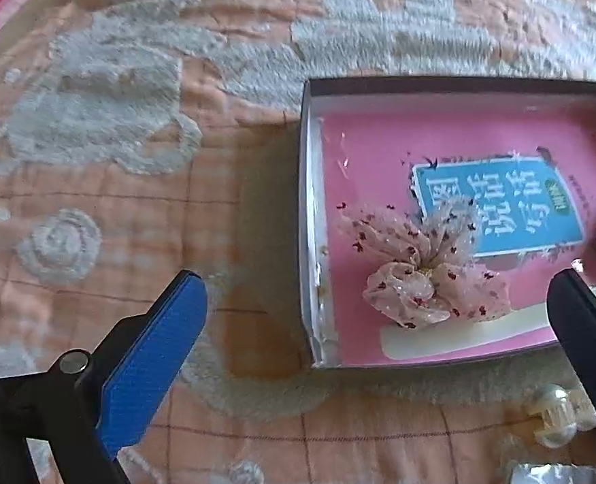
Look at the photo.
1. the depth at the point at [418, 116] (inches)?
About 13.0 in
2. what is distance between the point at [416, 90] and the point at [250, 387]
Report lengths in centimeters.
About 26.0 cm
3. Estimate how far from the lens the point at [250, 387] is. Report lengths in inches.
About 9.1 in
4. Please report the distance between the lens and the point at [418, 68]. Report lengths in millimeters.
About 374 mm
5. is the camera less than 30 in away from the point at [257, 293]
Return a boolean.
True
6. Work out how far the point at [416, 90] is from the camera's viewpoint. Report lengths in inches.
About 12.6 in
